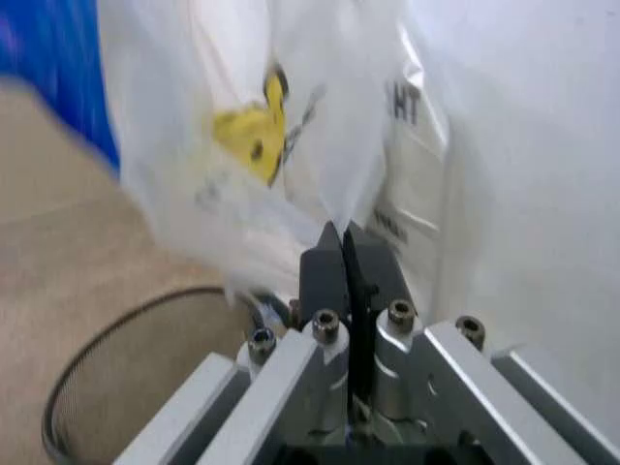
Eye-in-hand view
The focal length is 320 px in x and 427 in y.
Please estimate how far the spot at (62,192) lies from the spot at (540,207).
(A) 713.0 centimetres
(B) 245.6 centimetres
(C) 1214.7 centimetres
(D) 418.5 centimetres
B

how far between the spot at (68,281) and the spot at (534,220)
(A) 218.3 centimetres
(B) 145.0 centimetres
B

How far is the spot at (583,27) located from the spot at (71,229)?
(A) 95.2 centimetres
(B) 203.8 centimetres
B

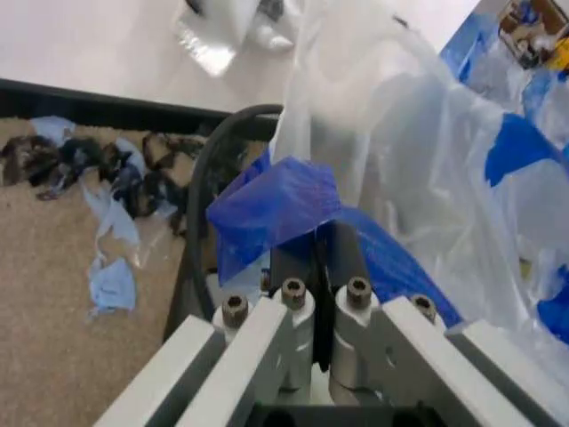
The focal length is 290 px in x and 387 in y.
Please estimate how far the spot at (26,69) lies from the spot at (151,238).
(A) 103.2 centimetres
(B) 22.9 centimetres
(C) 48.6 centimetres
B

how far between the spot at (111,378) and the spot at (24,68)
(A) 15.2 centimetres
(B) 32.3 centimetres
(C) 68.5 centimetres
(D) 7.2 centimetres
B

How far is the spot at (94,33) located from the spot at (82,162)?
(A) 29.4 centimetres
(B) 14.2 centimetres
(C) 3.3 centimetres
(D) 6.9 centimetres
B

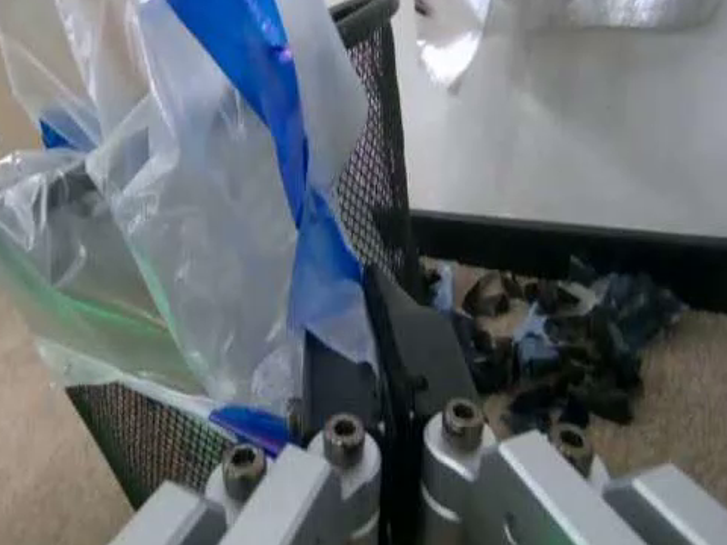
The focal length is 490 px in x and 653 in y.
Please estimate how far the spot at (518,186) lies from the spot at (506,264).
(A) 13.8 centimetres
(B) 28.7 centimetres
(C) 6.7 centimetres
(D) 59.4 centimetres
C

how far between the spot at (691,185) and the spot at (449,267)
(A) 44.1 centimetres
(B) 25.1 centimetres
B

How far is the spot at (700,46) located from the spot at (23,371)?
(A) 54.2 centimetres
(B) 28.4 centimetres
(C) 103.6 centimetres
C

